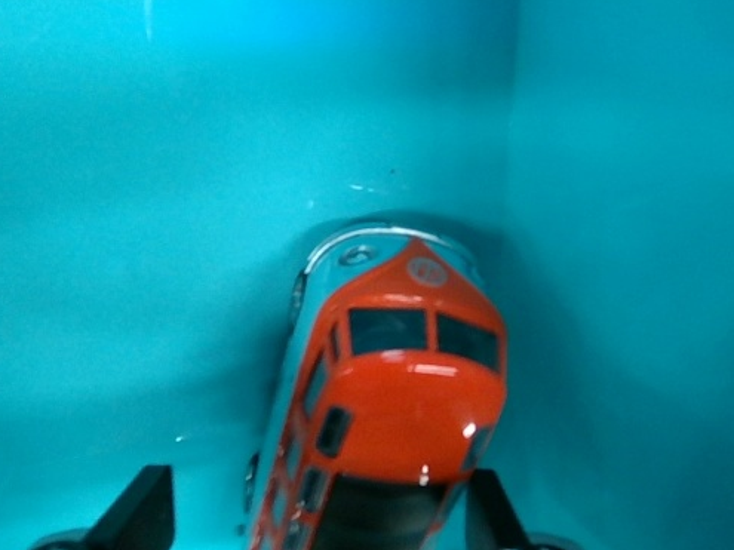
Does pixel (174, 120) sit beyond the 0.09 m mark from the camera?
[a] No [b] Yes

b

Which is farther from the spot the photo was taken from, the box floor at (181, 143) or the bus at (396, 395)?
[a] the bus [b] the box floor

b

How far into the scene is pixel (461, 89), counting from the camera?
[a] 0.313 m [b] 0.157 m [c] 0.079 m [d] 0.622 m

b

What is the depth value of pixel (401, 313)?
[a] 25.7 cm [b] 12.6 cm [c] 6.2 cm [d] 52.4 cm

b

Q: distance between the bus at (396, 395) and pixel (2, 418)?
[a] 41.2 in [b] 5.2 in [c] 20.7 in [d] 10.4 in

b

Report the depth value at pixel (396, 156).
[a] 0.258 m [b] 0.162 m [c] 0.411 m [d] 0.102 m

b

